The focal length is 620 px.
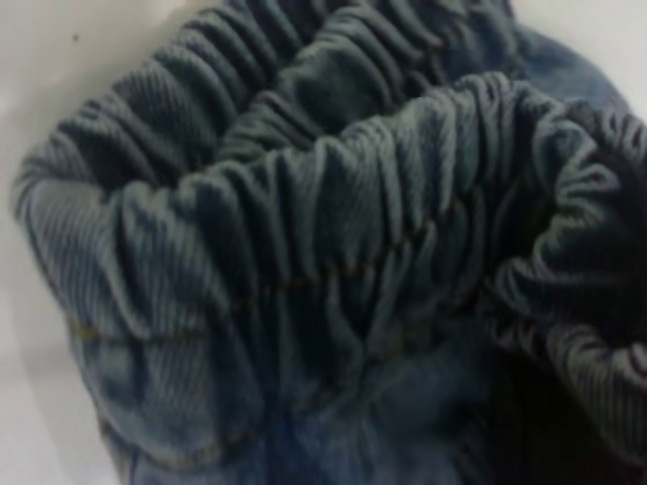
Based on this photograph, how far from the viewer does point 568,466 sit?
0.293ft

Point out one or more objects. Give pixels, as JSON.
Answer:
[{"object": "ruched waistband", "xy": [334, 233]}]
